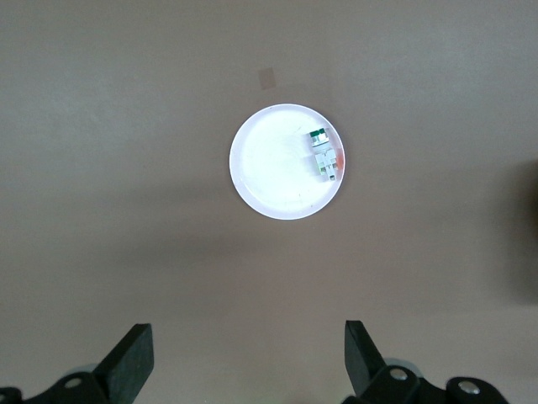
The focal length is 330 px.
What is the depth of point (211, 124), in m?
0.53
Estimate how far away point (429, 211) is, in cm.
54.1
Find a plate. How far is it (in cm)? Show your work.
Location: (275, 174)
Endpoints: (287, 103), (287, 219)
Size in the image = 219 - 103 = 116 px
Real size ≈ 18.7 cm
Distance = focal length * real size / size in the image = 330 * 18.7 / 116 = 53.2 cm
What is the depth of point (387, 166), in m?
0.53
